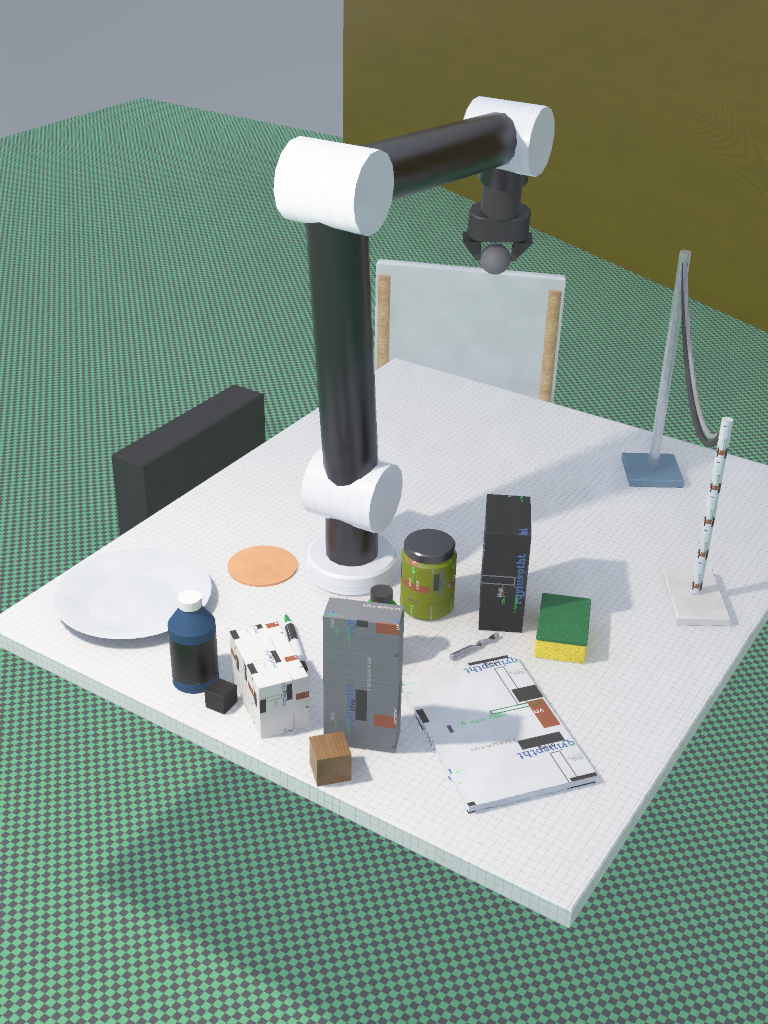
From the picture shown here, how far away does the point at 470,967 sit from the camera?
2.207 m

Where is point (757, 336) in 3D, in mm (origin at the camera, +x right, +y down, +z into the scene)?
(1367, -642, 4581)

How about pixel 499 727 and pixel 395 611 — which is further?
pixel 499 727

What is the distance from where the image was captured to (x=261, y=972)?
2.190 metres

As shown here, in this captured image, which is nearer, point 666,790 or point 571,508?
point 571,508

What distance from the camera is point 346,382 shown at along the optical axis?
1648 millimetres

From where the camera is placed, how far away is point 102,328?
4.527 metres

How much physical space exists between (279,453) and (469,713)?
2.453ft

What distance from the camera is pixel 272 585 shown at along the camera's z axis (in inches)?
72.46

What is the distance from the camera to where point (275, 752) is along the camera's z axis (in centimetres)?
154.0

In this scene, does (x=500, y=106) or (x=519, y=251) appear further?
(x=519, y=251)

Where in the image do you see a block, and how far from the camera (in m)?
(221, 696), 1.583 m

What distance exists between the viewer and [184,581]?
72.01 inches

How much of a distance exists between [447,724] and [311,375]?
109.23 inches

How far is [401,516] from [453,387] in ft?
1.588

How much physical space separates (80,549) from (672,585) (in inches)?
75.35

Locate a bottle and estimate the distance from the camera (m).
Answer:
(192, 644), 1.589 m

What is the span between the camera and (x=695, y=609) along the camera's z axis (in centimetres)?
178.6

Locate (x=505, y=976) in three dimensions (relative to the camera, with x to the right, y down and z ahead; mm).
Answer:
(213, 814, 2193)
